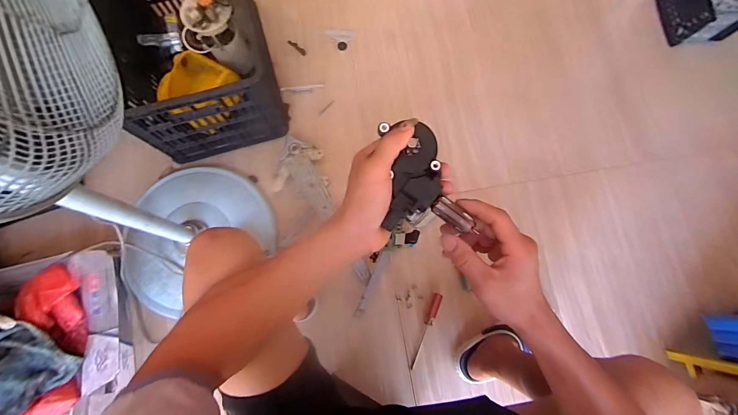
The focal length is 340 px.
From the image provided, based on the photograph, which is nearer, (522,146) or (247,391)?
(247,391)

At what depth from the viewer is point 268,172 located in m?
0.89

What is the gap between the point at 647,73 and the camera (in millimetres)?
948

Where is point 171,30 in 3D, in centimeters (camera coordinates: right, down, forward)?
(-53.5, -47.8, 90.6)

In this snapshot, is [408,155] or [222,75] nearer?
[408,155]

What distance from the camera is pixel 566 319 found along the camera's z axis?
83.1cm

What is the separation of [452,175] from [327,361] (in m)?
0.56

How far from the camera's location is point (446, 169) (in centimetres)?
35.2

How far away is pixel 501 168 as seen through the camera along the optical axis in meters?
0.90

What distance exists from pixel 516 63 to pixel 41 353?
51.93 inches

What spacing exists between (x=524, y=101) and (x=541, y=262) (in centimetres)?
45.5

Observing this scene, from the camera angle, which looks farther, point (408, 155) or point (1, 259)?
point (1, 259)

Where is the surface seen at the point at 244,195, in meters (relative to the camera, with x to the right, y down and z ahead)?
(-0.328, -0.033, 0.884)

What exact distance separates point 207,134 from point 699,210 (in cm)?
128.8

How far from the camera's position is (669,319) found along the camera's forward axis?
811 millimetres

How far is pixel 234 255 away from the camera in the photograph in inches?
16.06

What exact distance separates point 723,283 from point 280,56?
4.300 ft

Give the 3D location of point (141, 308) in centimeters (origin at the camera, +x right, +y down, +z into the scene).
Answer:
(-56.3, 24.9, 82.8)

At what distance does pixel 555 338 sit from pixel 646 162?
2.864 feet

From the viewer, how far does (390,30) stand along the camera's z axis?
0.97m

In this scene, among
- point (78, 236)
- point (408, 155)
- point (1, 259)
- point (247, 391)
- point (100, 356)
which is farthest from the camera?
point (78, 236)

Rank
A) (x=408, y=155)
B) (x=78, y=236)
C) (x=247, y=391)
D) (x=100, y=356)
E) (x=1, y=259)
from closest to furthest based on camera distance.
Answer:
(x=408, y=155) → (x=247, y=391) → (x=100, y=356) → (x=1, y=259) → (x=78, y=236)

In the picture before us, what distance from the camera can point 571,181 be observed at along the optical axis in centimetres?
90.1
